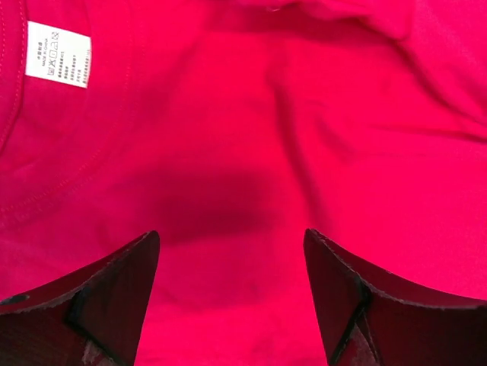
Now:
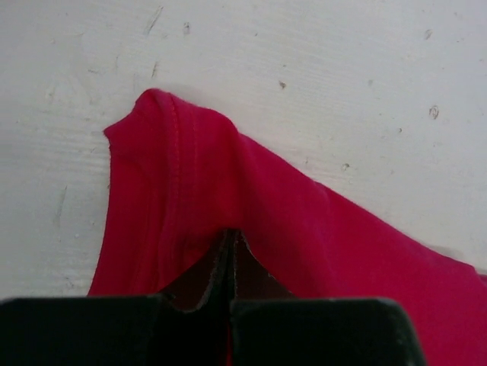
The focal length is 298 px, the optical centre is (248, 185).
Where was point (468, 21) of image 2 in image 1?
out of view
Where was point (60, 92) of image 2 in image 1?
out of view
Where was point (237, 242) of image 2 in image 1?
on the gripper
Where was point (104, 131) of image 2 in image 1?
out of view
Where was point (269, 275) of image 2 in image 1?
on the gripper
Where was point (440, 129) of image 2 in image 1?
out of view
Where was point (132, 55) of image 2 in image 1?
out of view
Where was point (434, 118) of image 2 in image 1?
out of view
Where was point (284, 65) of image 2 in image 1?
out of view
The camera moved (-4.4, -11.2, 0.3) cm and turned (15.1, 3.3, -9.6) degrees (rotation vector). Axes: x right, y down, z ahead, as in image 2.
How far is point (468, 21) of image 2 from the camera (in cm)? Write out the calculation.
In image 1: out of view, so can't triangulate
Depth by eye ≈ 18.7 cm
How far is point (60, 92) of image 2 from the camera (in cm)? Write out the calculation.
In image 1: out of view, so can't triangulate
Depth by eye ≈ 13.6 cm
